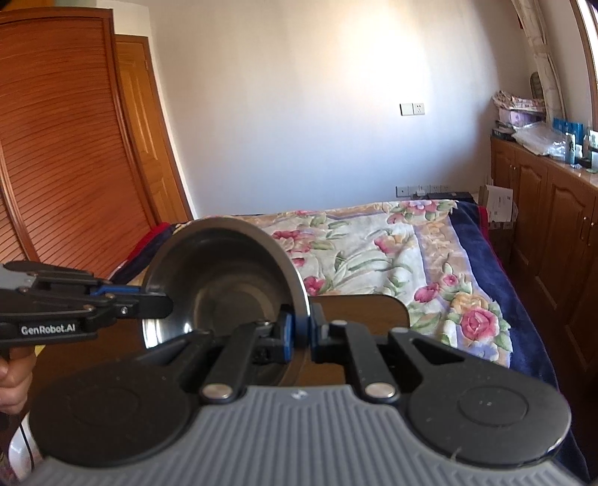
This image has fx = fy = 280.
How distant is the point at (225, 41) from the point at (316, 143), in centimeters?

About 108.0 cm

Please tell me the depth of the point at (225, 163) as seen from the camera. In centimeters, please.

About 210.3 cm

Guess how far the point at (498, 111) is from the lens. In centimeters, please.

About 136.9 cm

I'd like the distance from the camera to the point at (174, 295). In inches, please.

About 7.0 in

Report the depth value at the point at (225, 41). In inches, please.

About 63.0 in

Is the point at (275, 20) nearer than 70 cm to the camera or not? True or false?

False

